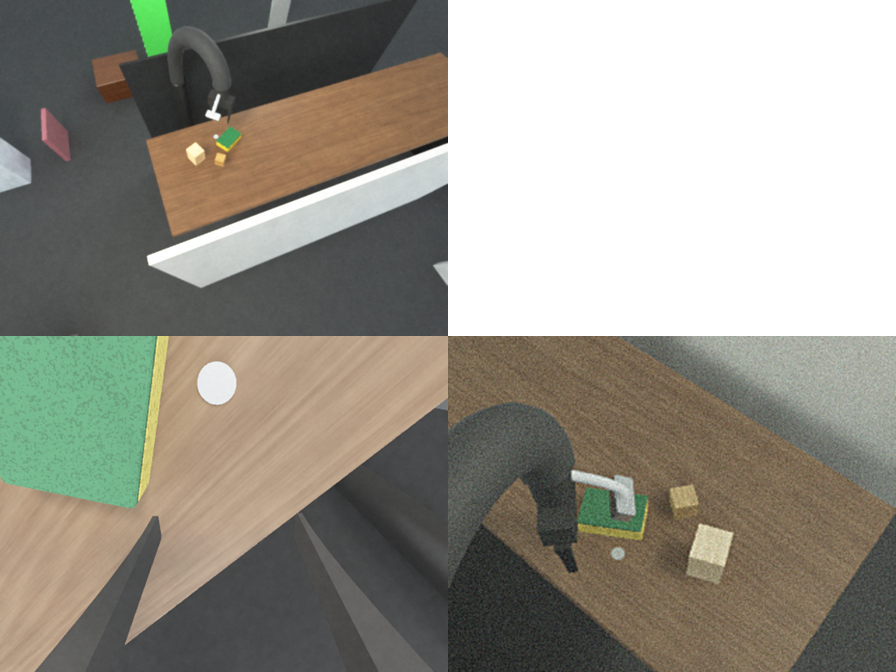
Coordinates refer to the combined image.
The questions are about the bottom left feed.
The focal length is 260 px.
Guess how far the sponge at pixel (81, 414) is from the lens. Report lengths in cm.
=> 12.6
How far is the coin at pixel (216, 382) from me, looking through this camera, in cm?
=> 15.3
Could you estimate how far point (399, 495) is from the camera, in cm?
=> 50.9
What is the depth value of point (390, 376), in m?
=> 0.156
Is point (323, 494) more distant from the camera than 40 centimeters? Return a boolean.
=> true
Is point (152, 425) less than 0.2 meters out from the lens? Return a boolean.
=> true
